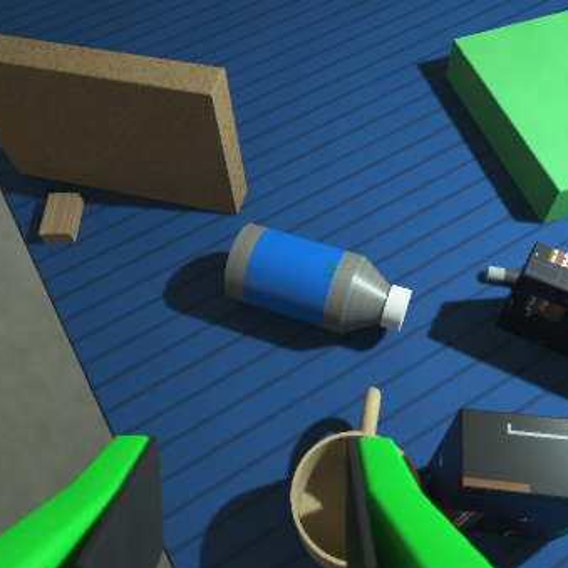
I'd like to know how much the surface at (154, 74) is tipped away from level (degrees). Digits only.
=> 0
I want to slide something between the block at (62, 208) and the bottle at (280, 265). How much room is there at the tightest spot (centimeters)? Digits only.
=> 14.8
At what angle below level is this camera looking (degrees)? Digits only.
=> 59
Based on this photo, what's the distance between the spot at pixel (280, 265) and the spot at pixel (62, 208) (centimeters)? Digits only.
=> 20.9
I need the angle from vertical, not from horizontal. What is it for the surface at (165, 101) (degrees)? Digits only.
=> 0
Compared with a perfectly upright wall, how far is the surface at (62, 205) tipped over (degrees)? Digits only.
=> 90
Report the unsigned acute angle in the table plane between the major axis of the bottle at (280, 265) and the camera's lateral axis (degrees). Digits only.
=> 22
